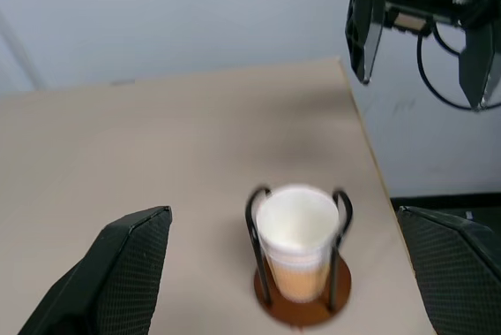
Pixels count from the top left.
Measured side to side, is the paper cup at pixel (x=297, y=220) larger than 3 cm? Yes
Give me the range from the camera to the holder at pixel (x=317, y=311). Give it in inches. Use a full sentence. The estimated depth of the holder at pixel (x=317, y=311) from the camera is 13.6 in.
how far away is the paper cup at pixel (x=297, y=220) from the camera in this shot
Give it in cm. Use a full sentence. Seen from the camera, the paper cup at pixel (x=297, y=220) lies at a depth of 30.6 cm.
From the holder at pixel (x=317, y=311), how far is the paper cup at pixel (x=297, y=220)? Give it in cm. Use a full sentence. The holder at pixel (x=317, y=311) and the paper cup at pixel (x=297, y=220) sit about 10.6 cm from each other.
